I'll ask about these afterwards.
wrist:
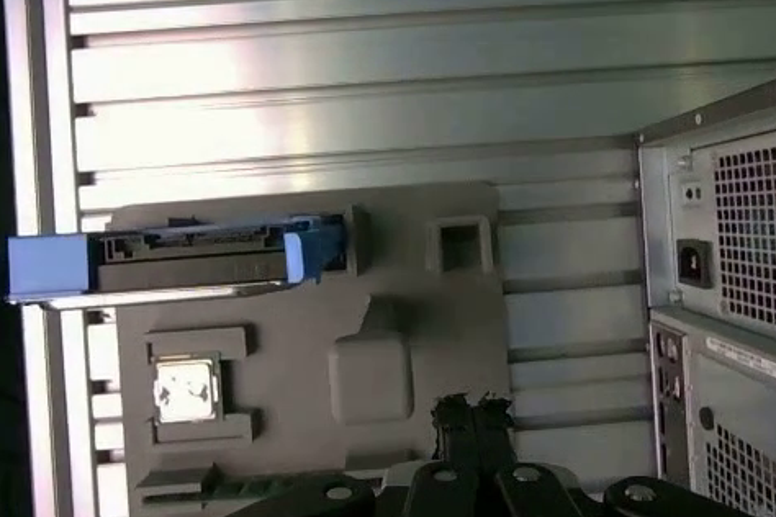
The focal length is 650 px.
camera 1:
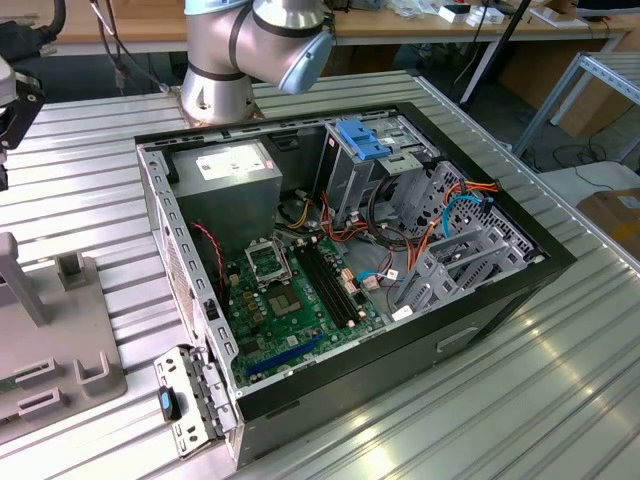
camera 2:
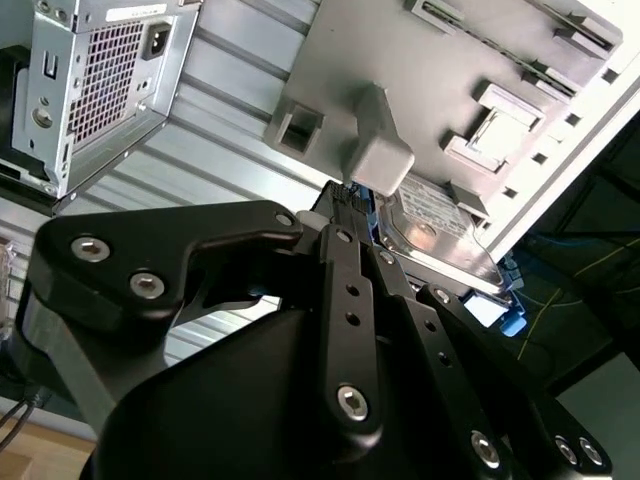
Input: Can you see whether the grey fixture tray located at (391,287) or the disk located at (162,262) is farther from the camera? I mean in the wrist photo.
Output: The grey fixture tray.
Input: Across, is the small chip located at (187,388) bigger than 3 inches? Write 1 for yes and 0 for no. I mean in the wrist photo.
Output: 0
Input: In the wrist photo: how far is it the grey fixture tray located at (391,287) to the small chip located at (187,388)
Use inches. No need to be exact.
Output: Roughly 5 inches.
